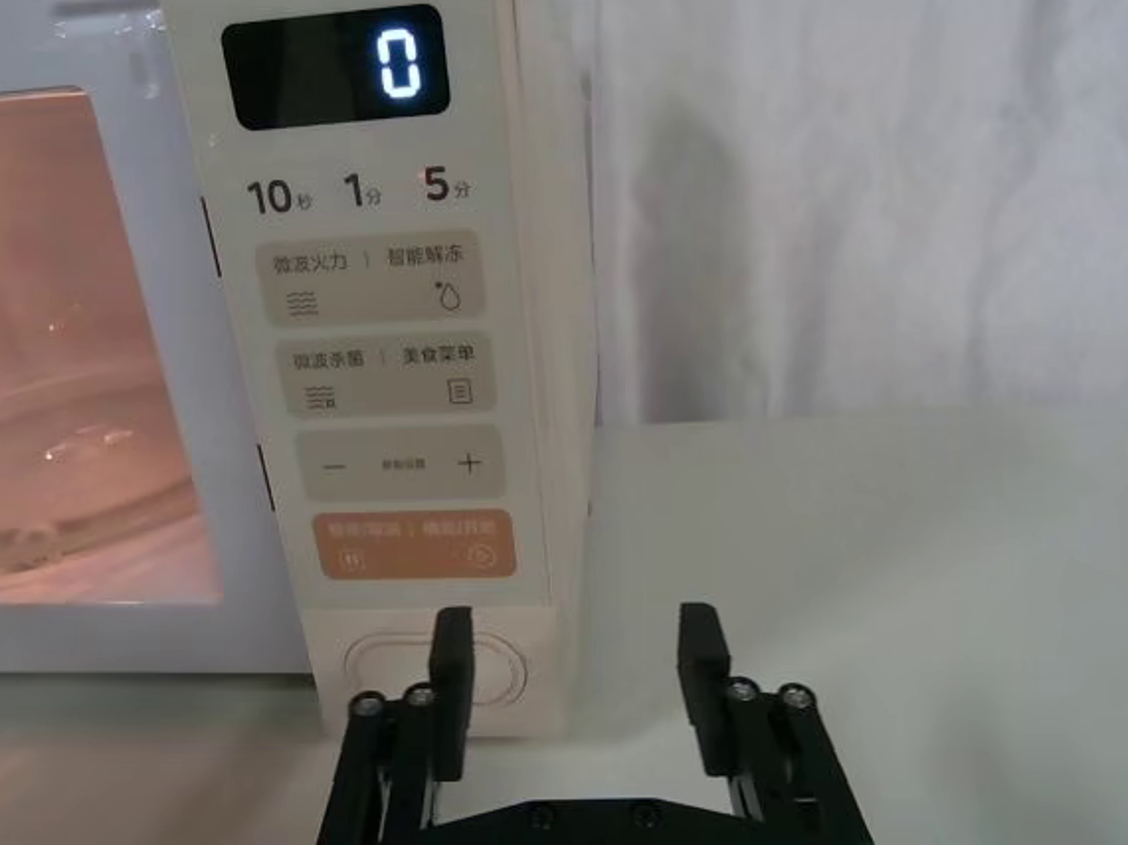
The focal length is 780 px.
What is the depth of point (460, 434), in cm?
21.3
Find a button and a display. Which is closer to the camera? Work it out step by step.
Button: pixel (414, 460), depth: about 21.7 cm
Display: pixel (353, 64), depth: about 18.1 cm
Compare the depths: 18.1 < 21.7
Closer: display
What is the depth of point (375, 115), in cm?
18.5
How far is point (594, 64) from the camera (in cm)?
49.4
